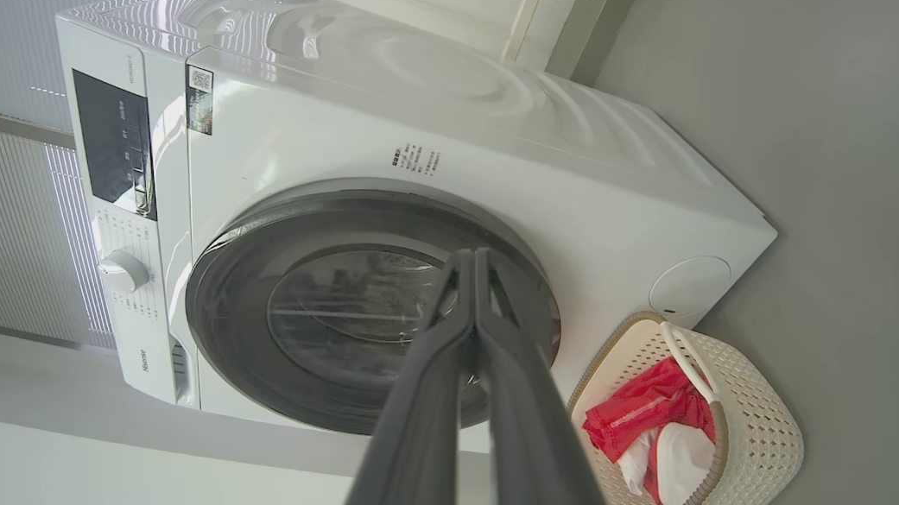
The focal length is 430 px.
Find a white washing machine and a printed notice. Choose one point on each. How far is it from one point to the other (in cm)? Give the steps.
White washing machine: at (317, 148), depth ≈ 43.5 cm
Printed notice: at (416, 160), depth ≈ 44.3 cm
Gap across the image ≈ 10.1 cm
Depth gap = 44.3 - 43.5 = 0.8 cm
Distance = sqrt(gap across the image^2 + depth gap^2) = sqrt(10.1^2 + 0.8^2) = 10.1 cm
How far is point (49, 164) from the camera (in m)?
1.367
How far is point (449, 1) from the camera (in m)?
1.131
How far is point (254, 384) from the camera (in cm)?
56.8
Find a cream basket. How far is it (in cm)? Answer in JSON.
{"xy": [758, 438], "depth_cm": 41.1}
